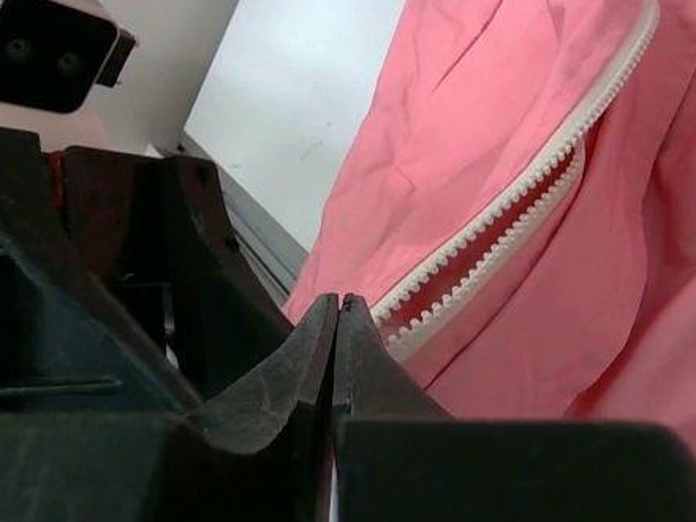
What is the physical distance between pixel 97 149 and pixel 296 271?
0.261 meters

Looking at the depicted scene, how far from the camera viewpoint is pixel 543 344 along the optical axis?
0.711 ft

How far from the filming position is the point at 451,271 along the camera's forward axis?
17.9cm

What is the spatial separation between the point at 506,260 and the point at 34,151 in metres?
0.150

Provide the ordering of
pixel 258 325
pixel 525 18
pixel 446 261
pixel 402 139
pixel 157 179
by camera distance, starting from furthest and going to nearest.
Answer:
pixel 402 139, pixel 525 18, pixel 157 179, pixel 258 325, pixel 446 261

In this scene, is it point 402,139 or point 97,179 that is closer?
point 97,179

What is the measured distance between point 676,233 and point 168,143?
64.0 centimetres

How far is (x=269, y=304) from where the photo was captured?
0.701 feet

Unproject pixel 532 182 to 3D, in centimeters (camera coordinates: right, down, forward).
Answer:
(5.5, -2.3, 18.2)

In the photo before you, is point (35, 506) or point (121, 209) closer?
point (35, 506)

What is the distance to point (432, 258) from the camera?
0.569ft

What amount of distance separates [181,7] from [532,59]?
51.2cm

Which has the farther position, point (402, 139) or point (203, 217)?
point (402, 139)

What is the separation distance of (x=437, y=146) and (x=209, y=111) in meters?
0.385

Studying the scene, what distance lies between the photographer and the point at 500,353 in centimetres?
21.0

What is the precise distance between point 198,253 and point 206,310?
0.069 ft

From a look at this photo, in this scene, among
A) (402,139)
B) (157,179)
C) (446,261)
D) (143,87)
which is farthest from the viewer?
(143,87)

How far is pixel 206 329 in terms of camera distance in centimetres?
21.8

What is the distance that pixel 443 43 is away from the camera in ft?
1.206

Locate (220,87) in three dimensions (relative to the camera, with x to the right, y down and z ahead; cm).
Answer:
(-13.6, -18.5, 65.7)

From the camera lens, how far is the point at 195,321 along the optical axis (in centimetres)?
22.2

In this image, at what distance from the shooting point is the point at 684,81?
10.22 inches

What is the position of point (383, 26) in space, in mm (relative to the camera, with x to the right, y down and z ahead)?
(27, -177, 457)
